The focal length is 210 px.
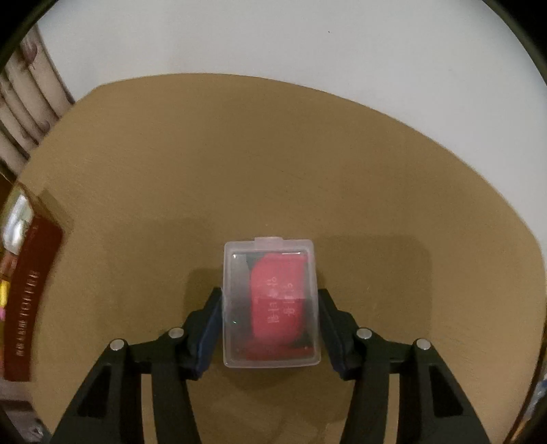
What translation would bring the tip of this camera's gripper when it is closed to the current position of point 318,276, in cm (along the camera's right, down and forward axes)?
(3.2, -0.7, 1.8)

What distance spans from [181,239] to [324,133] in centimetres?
17.8

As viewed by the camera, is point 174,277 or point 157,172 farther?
point 157,172

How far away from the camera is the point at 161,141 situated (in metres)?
0.200

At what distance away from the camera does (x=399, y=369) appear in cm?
6.3

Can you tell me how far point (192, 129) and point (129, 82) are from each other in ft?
1.064

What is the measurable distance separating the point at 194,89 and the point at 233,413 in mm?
384

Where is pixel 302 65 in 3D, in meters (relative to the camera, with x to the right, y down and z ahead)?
(0.039, -0.222, 0.205)

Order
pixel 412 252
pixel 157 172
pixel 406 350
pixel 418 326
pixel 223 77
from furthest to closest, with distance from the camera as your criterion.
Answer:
pixel 223 77 → pixel 157 172 → pixel 412 252 → pixel 418 326 → pixel 406 350

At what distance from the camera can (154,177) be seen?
18.0 centimetres

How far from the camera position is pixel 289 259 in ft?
0.398

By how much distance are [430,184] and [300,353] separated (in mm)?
220

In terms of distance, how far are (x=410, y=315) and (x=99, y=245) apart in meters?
0.283

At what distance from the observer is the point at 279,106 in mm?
221

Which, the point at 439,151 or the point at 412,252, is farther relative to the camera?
the point at 439,151

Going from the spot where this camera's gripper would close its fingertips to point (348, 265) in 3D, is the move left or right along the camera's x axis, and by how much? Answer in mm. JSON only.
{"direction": "right", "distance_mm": 57}

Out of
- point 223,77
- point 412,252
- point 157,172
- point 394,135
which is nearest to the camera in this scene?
point 412,252

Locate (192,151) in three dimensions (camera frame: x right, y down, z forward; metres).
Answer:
(-0.081, -0.086, 0.191)

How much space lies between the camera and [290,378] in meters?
0.121

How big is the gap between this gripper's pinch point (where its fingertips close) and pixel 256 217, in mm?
64

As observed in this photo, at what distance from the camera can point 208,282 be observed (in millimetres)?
145

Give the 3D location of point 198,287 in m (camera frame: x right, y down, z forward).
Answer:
(-0.053, 0.037, 0.143)

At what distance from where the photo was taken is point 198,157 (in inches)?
7.39

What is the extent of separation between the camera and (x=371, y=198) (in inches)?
6.82

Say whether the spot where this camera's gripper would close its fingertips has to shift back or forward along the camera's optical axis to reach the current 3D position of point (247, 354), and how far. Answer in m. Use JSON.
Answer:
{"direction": "back", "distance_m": 0.027}

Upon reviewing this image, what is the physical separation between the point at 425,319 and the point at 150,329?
8.72 inches

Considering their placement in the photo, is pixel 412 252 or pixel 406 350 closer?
pixel 406 350
